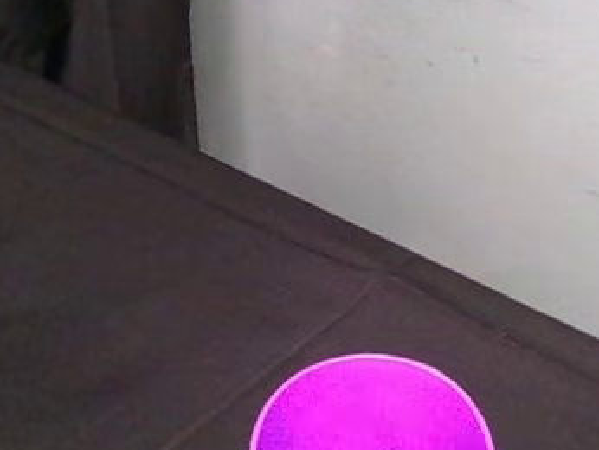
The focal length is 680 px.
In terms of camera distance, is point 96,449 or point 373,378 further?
point 96,449

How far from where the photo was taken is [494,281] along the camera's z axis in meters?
0.76

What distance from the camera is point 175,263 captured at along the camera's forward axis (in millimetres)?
465

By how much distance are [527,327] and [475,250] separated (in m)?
0.37

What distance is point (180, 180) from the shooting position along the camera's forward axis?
560 mm

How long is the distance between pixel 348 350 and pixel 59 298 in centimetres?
18.7

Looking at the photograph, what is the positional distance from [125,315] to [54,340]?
4.3 cm

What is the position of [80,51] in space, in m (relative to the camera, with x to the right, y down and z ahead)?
(-0.261, -0.206, 0.841)

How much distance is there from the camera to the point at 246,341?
40.0 centimetres

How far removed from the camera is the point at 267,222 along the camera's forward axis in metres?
0.51

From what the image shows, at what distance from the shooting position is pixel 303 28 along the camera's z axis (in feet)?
2.72

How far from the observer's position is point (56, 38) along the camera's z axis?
2.738ft

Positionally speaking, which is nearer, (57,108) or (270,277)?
(270,277)

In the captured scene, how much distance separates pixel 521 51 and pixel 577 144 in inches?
3.99

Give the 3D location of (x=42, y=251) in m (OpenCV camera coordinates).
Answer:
(-0.177, 0.019, 0.478)

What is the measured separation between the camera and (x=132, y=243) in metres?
0.49

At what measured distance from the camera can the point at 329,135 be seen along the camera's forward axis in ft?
2.84

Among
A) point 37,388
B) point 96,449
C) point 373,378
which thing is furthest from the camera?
point 37,388

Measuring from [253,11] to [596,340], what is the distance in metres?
0.63

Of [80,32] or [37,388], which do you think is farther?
[80,32]

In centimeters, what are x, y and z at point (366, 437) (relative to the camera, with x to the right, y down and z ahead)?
(1.8, 5.7, 17.8)

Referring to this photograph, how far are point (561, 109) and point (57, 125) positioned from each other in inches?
18.40

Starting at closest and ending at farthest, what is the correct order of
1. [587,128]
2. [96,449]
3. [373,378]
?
[373,378] → [96,449] → [587,128]
